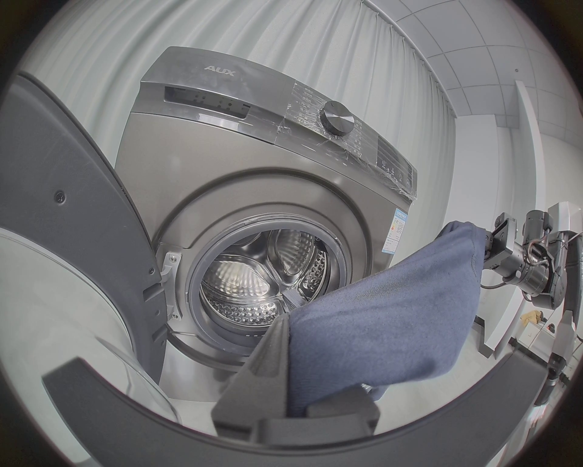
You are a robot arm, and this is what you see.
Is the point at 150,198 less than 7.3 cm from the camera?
no
